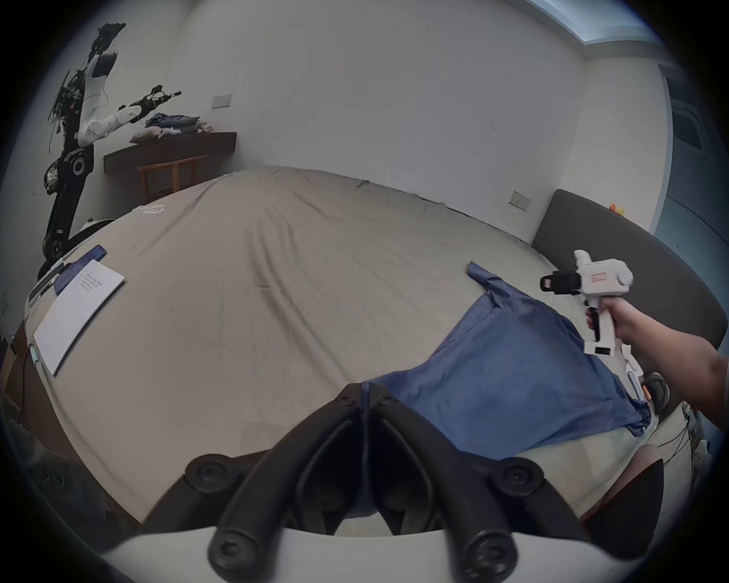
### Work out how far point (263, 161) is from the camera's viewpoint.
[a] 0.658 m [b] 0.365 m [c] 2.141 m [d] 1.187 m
[d]

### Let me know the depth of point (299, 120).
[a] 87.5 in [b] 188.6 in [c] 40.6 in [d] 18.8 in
[c]

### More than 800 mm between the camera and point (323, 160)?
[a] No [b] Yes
[b]

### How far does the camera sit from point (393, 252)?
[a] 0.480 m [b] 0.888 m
[a]

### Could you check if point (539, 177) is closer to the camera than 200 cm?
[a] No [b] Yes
[b]

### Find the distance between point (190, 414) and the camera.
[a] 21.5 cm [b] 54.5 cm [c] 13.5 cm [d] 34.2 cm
[c]

